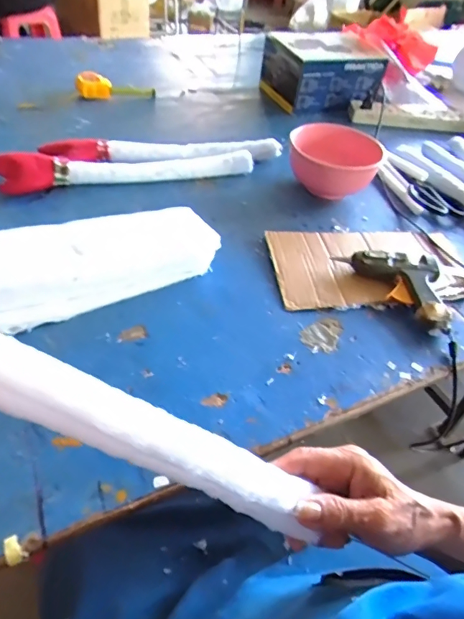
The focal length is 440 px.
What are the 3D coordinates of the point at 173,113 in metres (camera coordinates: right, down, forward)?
(-0.121, -0.404, 0.910)

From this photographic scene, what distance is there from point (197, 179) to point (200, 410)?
435 mm

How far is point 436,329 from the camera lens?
1.676 ft

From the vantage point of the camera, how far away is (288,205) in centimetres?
69.3

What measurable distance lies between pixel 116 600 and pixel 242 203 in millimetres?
539

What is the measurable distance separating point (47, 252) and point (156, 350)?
16.0 centimetres

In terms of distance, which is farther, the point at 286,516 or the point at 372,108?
the point at 372,108

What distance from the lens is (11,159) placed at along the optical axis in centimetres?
62.3

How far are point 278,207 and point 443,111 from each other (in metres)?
0.54

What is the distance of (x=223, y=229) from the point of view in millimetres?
633

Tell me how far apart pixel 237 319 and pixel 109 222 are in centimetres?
19.2

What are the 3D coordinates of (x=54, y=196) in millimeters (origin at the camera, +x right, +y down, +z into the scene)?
(-257, -164, 637)

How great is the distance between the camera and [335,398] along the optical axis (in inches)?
17.41

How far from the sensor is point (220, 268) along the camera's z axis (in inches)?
22.58

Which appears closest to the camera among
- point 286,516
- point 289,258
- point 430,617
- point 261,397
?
point 430,617

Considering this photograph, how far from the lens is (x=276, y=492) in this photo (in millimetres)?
277

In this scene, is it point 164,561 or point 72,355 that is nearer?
point 72,355

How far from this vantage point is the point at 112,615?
41.9 centimetres

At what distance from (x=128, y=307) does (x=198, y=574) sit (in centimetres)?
29.6

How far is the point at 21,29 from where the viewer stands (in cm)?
222.1

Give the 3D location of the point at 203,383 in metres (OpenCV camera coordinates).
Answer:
(-0.028, 0.075, 0.442)

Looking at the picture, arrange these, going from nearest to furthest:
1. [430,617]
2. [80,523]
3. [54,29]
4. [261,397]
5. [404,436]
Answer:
1. [430,617]
2. [80,523]
3. [261,397]
4. [404,436]
5. [54,29]

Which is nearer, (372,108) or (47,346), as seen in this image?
(47,346)
